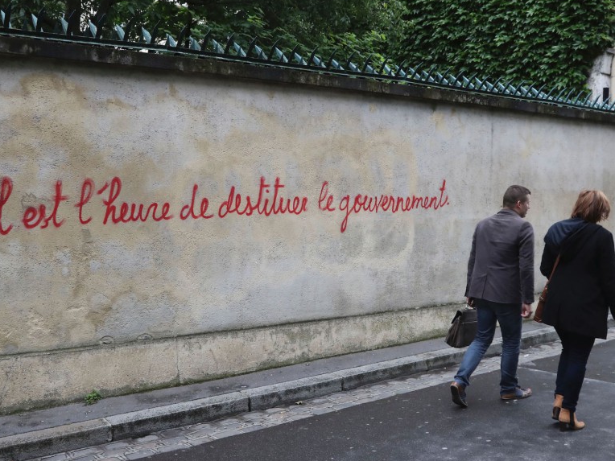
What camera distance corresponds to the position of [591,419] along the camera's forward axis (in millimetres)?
5443

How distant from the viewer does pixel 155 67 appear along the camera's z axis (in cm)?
572

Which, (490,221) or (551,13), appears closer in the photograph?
(490,221)

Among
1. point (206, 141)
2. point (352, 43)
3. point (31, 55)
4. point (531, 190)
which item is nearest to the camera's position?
point (31, 55)

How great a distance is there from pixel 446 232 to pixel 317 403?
122 inches

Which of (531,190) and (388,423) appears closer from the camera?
(388,423)

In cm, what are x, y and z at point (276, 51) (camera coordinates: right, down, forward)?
(-28, -163, 646)

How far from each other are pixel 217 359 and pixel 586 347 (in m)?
3.00

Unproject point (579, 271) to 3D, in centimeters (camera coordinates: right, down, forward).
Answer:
(197, 30, 519)

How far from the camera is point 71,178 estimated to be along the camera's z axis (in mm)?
5449

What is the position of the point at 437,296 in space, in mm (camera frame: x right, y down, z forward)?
(1487, 756, 8142)

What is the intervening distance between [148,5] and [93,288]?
7.27m

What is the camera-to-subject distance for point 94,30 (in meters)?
5.48

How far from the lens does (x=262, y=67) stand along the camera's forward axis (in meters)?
6.36

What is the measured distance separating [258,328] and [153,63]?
8.23 ft

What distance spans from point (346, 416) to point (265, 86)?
300 cm

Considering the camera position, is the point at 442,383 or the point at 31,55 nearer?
the point at 31,55

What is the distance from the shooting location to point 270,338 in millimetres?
6546

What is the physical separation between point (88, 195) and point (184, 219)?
0.86m

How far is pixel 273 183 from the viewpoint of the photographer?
6596 millimetres

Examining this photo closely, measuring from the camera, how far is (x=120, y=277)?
5.72m

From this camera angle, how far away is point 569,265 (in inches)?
206

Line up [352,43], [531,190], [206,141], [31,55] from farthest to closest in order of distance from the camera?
[352,43] → [531,190] → [206,141] → [31,55]
